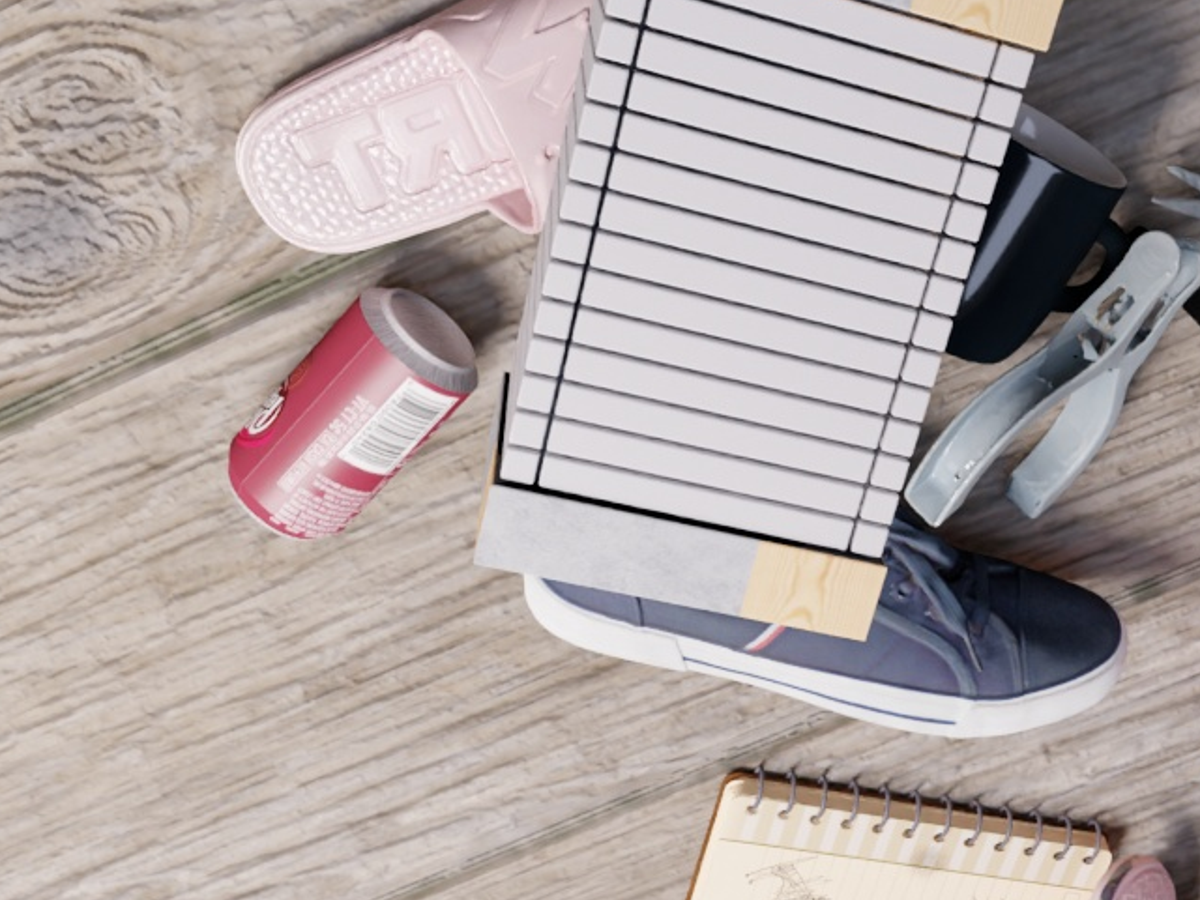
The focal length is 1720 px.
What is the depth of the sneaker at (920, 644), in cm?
80.5
